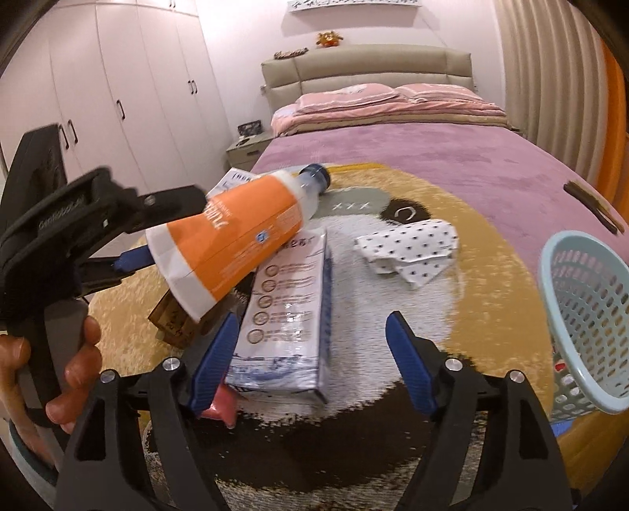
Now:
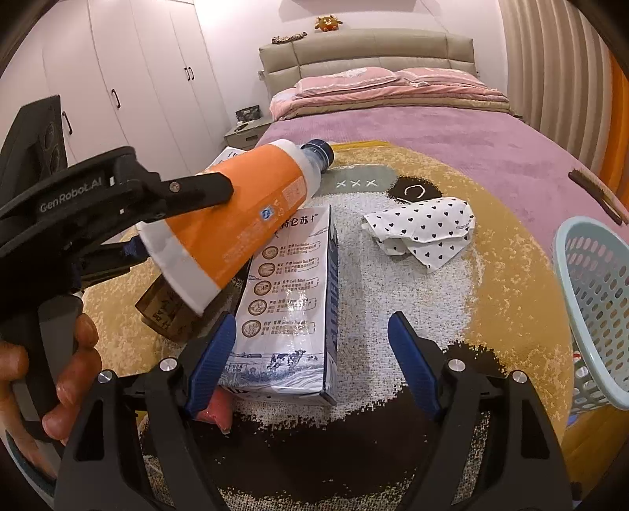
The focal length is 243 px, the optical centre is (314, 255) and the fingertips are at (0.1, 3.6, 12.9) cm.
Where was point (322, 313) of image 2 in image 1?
[317, 324]
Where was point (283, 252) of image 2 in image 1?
[283, 270]
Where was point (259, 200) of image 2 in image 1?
[255, 225]
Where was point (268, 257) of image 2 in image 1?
[270, 275]
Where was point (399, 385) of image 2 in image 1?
[384, 388]
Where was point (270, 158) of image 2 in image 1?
[267, 188]
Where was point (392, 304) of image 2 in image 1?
[379, 317]
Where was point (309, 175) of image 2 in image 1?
[304, 203]
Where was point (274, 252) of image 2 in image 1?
[275, 271]
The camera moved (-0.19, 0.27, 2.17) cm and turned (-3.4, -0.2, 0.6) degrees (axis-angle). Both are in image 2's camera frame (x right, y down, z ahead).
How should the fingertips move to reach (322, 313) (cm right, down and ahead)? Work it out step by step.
Match in image 1: (317, 324)
Lens distortion: small
Corrected for the turn = (317, 324) rotated by (3.4, 0.2, -0.6) degrees = (318, 309)
Disparity in x = 318 - 322 = -4 px, too small to triangulate
Depth by eye ≈ 11.8 cm
Right of the camera = (x - centre x) × depth / focal length = (322 - 314) × 11.8 / 243 = 0.4 cm
Down from the camera = (y - centre y) × depth / focal length = (313 - 255) × 11.8 / 243 = 2.8 cm
Offset = (right, down, depth) - fingertips = (0.4, 2.8, 11.8) - (0.1, 3.6, 12.9) = (0.3, -0.8, -1.1) cm
Between the fingers? maybe
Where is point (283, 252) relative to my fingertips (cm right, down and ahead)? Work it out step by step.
Match in image 1: (283, 270)
Lens distortion: small
Corrected for the turn = (283, 270) rotated by (3.4, 0.2, -0.6) degrees = (284, 256)
Disparity in y = 256 - 252 = 4 px, too small to triangulate
Depth by eye ≈ 15.5 cm
Right of the camera = (x - centre x) × depth / focal length = (283 - 314) × 15.5 / 243 = -2.0 cm
Down from the camera = (y - centre y) × depth / focal length = (252 - 255) × 15.5 / 243 = -0.2 cm
Offset = (right, down, depth) - fingertips = (-2.0, -0.2, 15.5) - (0.1, 3.6, 12.9) = (-2.1, -3.8, 2.6) cm
Between the fingers? no
